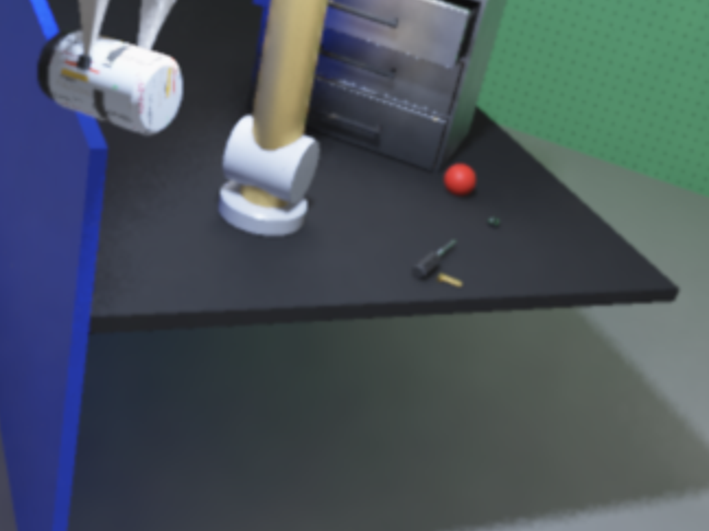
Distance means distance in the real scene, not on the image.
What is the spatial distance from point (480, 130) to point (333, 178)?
499mm

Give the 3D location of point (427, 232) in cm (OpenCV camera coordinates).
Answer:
(12.4, -5.5, 169.3)

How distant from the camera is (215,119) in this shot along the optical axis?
1.90 m

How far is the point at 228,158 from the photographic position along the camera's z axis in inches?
60.43

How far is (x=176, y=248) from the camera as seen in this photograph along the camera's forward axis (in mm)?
1478

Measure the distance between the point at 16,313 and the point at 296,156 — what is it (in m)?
0.61

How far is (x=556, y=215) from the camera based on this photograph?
73.58 inches

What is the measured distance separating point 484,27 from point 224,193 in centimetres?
59.9

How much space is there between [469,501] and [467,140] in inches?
29.94

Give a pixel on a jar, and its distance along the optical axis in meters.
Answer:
[110, 81], 0.974 meters

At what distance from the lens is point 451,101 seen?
6.078 ft

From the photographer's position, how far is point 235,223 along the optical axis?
5.124 ft

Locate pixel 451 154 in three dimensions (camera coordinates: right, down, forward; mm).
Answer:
(195, -224, 2004)

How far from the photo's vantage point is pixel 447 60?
171.5 centimetres

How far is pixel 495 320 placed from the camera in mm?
2773
